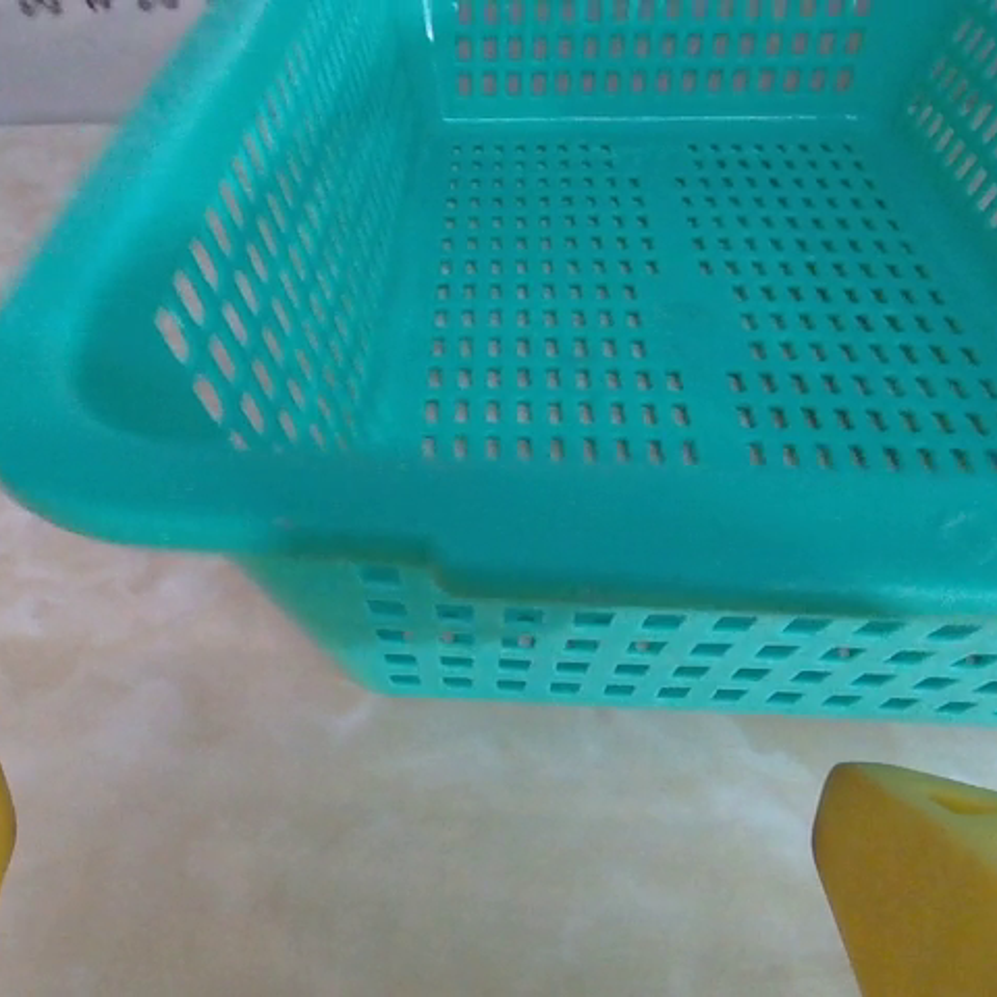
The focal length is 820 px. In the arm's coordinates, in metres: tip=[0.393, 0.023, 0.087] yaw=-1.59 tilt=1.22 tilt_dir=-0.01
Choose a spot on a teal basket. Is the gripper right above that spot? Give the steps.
Teal basket: pixel (605, 352)
Going straight down, the gripper lands at: (419, 977)
Offset right in the image ≈ 0.060 m
Offset up in the image ≈ 0.172 m
Image right, in the arm's axes = (cos(yaw), sin(yaw)) = (cos(-1.59), sin(-1.59)) = (-0.019, -1.000)
Image up, in the arm's axes = (-sin(yaw), cos(yaw)) = (1.000, -0.019)
Move = offset right · image right + offset up · image up = 0.060 · (-0.019, -1.000) + 0.172 · (1.000, -0.019) = (0.171, -0.063) m
Goal = tip + move = (0.393, 0.023) + (0.171, -0.063) = (0.564, -0.040) m
Length of the move = √(0.171² + (-0.063)²) = 0.182 m
Lined up (within 0.02 m)? 0.182 ≥ 0.02, so no
